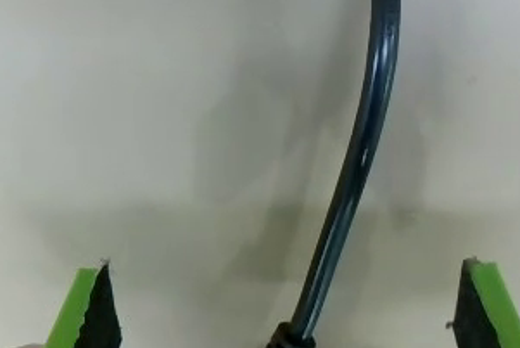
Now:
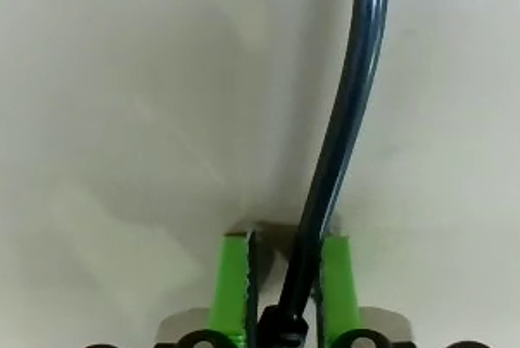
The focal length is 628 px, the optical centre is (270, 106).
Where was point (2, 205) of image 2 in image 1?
[135, 253]
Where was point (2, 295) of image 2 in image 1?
[136, 333]
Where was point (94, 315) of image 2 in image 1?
out of view
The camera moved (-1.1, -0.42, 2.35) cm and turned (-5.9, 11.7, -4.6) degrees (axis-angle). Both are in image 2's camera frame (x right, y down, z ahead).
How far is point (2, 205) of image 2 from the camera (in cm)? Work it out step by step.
Match in image 1: (135, 253)
Lens distortion: too large to triangulate
Depth by eye ≈ 14.5 cm
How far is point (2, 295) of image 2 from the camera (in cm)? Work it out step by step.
Match in image 1: (136, 333)
Lens distortion: too large to triangulate
Depth by eye ≈ 15.6 cm
